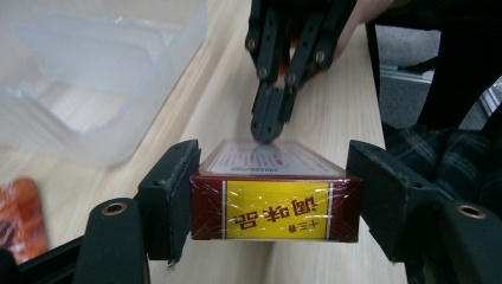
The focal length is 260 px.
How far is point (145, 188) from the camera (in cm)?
6.4
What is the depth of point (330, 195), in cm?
7.8
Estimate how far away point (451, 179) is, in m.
0.24
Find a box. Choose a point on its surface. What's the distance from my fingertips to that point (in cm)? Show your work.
Where the fingertips would meet: at (273, 159), depth ≈ 11.4 cm
Box: at (272, 193), depth ≈ 7.7 cm
Forward = object depth - fingertip depth = 7.7 - 11.4 = -3.7 cm
Right of the fingertips ≈ -0.3 cm
Down from the fingertips ≈ 0.8 cm
Straight-line distance = sqrt(forward^2 + right^2 + down^2) = sqrt((-3.7)^2 + (-0.3)^2 + 0.8^2) = 3.8 cm
